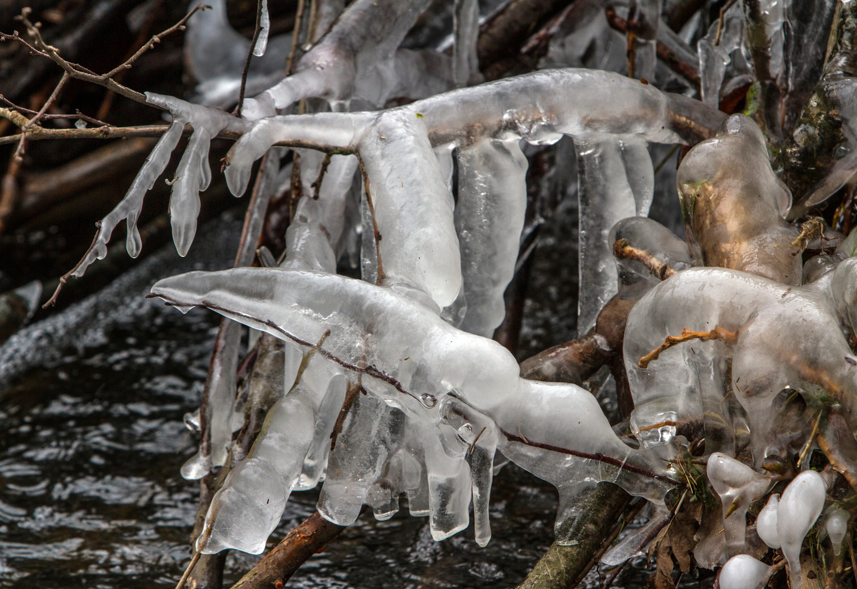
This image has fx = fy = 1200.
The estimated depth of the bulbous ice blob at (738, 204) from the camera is 87.9 centimetres.
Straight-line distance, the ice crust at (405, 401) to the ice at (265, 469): 10.6 centimetres.
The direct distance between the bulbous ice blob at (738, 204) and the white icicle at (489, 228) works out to 20.6 centimetres.
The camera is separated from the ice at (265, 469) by 81.6 centimetres.
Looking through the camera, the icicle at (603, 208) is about 103.2 centimetres away.
